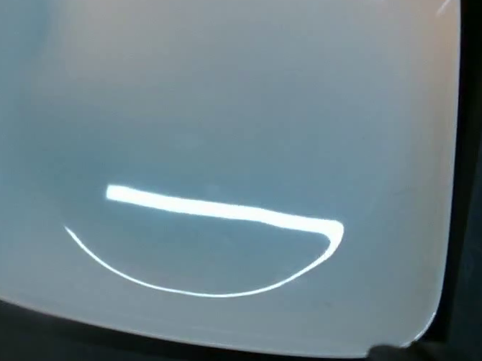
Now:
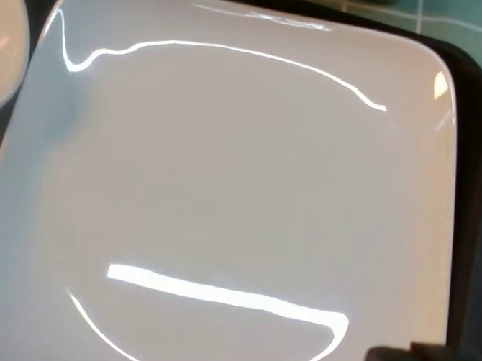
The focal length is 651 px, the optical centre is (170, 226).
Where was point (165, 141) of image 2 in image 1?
[146, 46]
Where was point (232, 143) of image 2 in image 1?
[218, 44]
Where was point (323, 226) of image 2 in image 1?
[318, 129]
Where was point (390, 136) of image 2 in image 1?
[388, 28]
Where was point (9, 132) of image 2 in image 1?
out of view
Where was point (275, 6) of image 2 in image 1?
out of view
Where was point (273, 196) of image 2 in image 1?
[264, 100]
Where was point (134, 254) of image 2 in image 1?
[120, 169]
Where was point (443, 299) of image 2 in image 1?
[445, 199]
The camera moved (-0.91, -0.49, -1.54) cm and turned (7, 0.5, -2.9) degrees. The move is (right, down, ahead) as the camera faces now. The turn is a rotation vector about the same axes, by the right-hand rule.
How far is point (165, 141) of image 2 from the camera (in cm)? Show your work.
Match in image 1: (146, 46)
Lens distortion: small
Without the rotation = (146, 46) rotated by (-7, -0.5, 2.9) degrees = (148, 128)
Shift in x = 148 − 165 = -17 px
Pixels from centre = 148 − 170 = -22 px
Depth = (focal length × move right − pixels from centre × move ahead) / shift = (651 × (-0.91) − (-22) × (-1.54)) / (-17) = (-592.41 − 33.88) / (-17) = -626.29 / (-17) = 36.8 cm
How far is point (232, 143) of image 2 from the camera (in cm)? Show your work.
Match in image 1: (218, 44)
Lens distortion: small
Without the rotation = (218, 44) rotated by (-7, -0.5, 2.9) degrees = (218, 130)
Shift in x = 218 − 232 = -14 px
Pixels from centre = 218 − 170 = 48 px
Depth = (focal length × move right − pixels from centre × move ahead) / shift = (651 × (-0.91) − 48 × (-1.54)) / (-14) = (-592.41 − (-73.92)) / (-14) = -518.49 / (-14) = 37.0 cm
